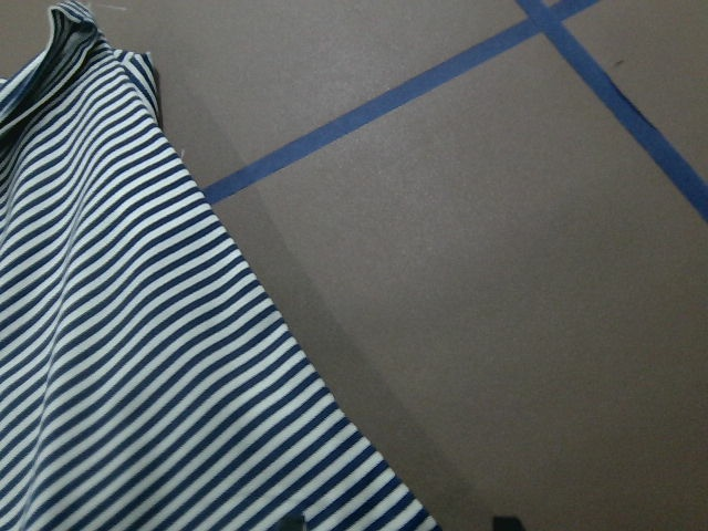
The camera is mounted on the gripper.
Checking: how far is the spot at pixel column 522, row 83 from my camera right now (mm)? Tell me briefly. Roughly 228 millimetres from the viewpoint.
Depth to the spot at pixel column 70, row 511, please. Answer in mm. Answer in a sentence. The spot at pixel column 70, row 511 sits about 173 millimetres away.
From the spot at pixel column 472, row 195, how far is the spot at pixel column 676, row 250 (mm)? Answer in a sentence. It comes to 79 millimetres.
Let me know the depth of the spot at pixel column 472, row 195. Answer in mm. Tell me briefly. Looks like 214 millimetres.
